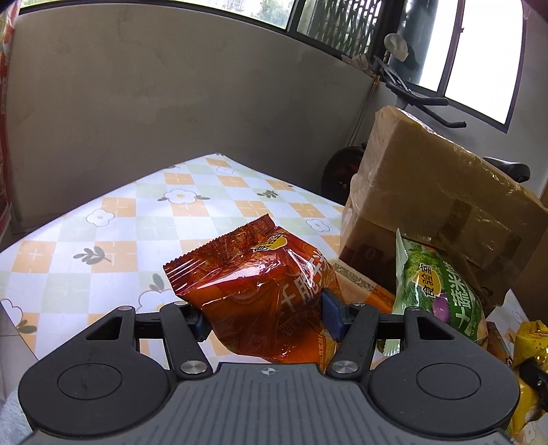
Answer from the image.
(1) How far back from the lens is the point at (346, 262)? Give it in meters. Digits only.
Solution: 0.337
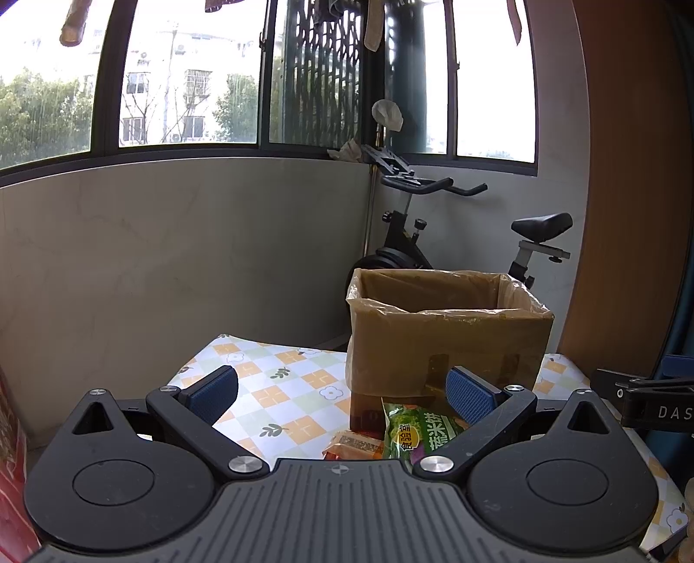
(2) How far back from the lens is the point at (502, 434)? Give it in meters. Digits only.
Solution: 0.071
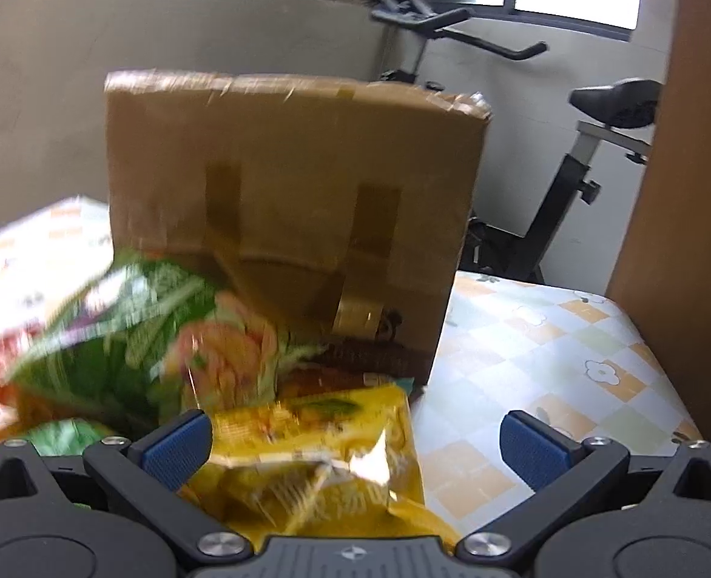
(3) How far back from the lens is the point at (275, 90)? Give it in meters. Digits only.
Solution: 0.282
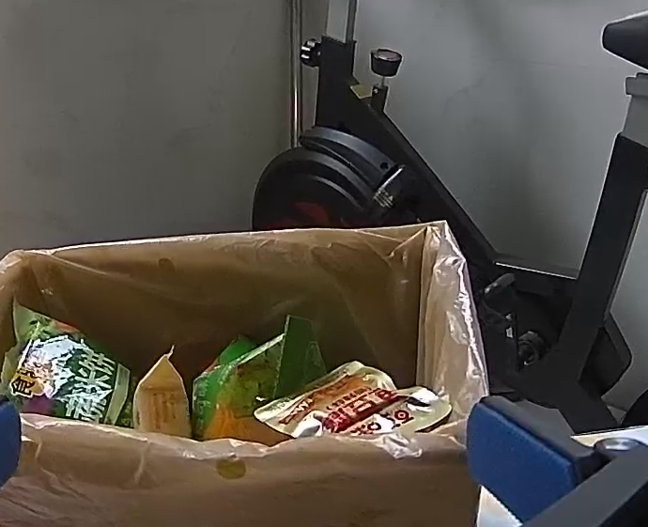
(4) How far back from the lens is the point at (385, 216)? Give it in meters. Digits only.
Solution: 1.258
